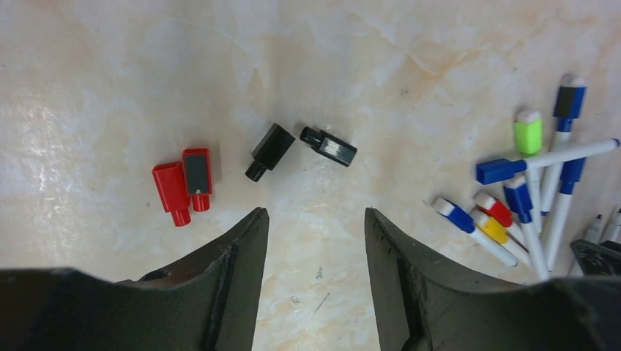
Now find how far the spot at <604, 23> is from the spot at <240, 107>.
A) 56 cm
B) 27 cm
B

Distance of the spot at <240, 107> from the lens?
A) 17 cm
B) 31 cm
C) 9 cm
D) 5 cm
A

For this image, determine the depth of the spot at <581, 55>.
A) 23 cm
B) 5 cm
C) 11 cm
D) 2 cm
A

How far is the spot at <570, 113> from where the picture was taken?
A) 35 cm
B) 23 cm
B

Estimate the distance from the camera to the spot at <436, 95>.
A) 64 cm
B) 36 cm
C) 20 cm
C

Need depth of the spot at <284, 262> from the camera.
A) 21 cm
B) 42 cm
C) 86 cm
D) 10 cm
A

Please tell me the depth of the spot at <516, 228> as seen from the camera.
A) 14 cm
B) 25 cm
B

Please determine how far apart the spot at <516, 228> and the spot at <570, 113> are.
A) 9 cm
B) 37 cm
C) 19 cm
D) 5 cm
A

